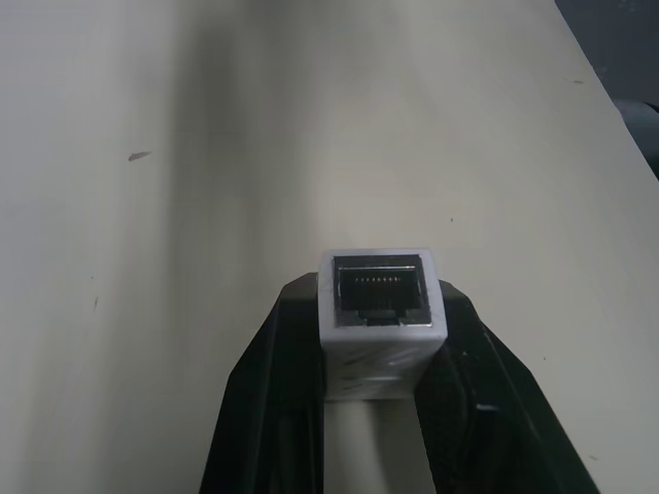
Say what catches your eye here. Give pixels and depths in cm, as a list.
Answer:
- white coupler (380, 298): 6.9 cm

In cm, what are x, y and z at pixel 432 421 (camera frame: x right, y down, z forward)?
(1.9, 3.1, 7.2)

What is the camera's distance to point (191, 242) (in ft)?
0.36

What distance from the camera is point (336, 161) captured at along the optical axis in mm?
127

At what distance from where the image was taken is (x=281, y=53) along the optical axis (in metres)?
0.15

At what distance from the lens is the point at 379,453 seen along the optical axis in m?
0.08

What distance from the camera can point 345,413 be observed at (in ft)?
0.28

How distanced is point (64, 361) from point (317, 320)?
64 mm

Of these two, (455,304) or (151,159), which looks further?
(151,159)

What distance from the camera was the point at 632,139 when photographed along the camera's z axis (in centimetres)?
14.3

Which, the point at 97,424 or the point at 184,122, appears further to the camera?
the point at 184,122

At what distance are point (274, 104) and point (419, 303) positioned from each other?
0.314 feet

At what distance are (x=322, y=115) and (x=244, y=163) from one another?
0.107ft

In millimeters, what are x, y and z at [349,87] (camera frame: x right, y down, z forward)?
(7, -57, 145)

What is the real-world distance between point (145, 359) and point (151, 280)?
0.80 inches

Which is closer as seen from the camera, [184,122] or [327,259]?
[327,259]

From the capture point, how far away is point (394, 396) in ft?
0.28

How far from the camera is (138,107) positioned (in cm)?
13.3
